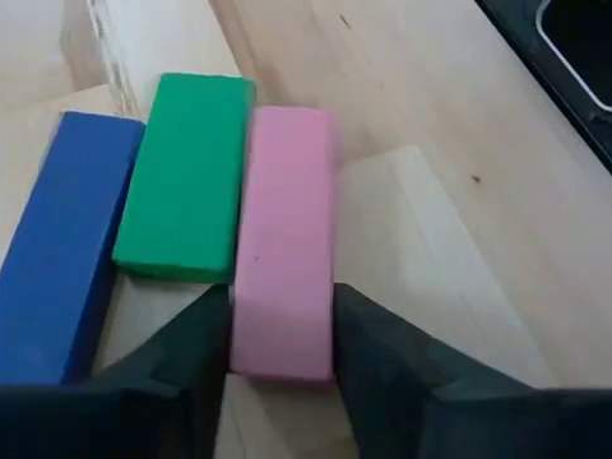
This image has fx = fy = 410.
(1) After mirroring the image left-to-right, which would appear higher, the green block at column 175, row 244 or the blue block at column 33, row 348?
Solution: the green block
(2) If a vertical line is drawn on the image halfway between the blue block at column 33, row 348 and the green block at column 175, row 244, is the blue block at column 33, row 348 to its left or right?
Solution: left
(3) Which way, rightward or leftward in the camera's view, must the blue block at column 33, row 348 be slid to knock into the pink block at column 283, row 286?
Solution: rightward
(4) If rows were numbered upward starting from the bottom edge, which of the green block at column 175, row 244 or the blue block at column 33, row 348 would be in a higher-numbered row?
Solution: the green block
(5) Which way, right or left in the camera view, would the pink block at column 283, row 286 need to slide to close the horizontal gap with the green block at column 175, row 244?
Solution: left
